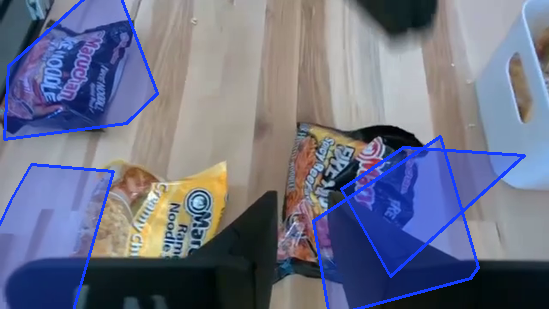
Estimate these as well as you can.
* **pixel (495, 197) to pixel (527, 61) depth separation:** 4 cm
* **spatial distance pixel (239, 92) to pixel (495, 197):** 26 cm
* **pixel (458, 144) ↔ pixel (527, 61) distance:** 8 cm
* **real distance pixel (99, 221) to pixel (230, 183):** 11 cm
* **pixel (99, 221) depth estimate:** 22 cm
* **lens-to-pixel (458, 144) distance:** 25 cm
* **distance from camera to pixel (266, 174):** 27 cm
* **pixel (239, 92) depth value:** 31 cm
